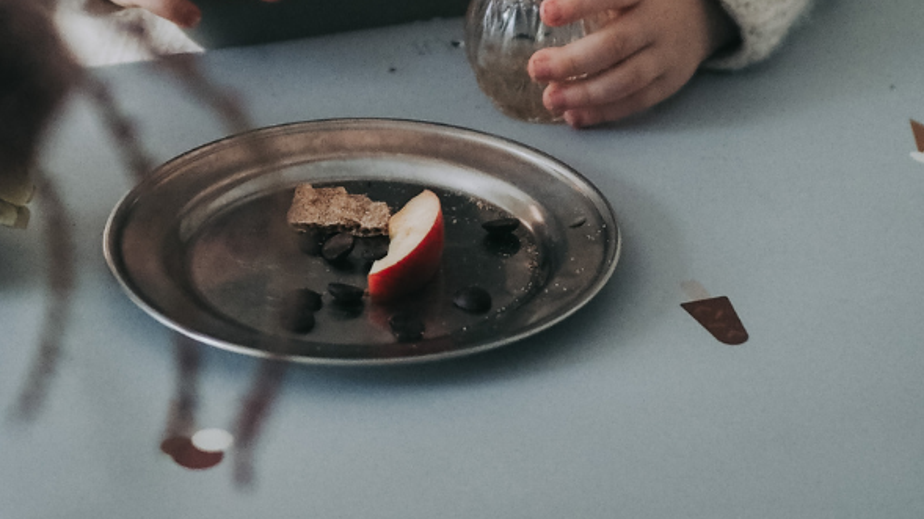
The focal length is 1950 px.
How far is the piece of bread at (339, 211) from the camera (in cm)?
78.5
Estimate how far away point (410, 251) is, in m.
0.747
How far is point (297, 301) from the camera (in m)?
0.780
